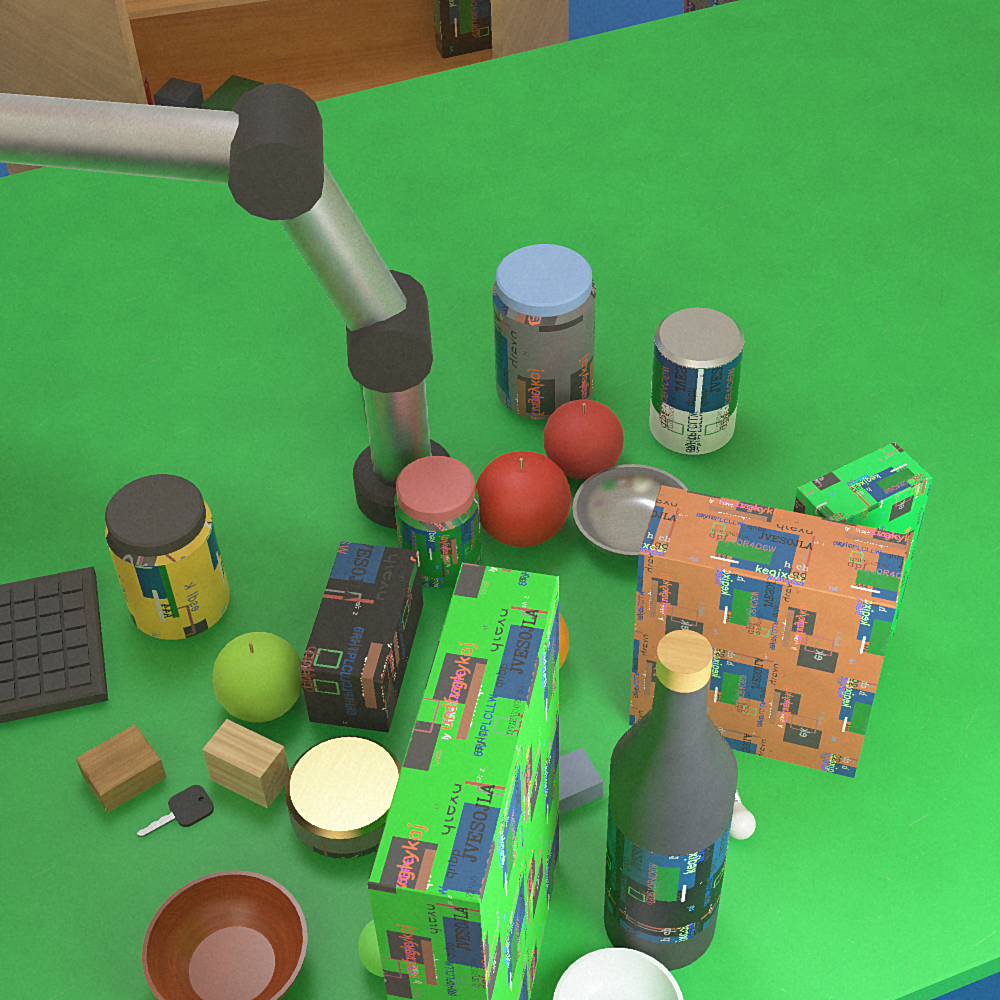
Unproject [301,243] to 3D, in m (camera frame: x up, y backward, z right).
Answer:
(0.181, -1.136, -0.140)

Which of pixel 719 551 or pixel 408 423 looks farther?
pixel 408 423

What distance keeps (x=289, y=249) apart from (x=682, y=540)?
0.683 meters

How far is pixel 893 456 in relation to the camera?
113.2 centimetres

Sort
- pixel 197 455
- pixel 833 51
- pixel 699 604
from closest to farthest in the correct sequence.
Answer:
1. pixel 699 604
2. pixel 197 455
3. pixel 833 51

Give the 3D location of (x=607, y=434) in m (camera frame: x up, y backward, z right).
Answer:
(0.054, -1.334, 0.089)

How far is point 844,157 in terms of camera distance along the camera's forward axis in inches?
65.79

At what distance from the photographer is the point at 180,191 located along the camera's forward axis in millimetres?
1663

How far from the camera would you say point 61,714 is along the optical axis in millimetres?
1224

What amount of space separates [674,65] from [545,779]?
1.063 meters

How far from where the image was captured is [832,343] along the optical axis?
1.480 metres

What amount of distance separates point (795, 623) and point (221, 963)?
445 mm

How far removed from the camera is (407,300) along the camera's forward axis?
1213 millimetres

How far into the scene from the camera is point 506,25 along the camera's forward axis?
2095 mm

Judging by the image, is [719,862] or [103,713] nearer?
[719,862]

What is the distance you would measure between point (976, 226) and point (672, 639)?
0.874 metres

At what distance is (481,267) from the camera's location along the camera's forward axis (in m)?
1.567

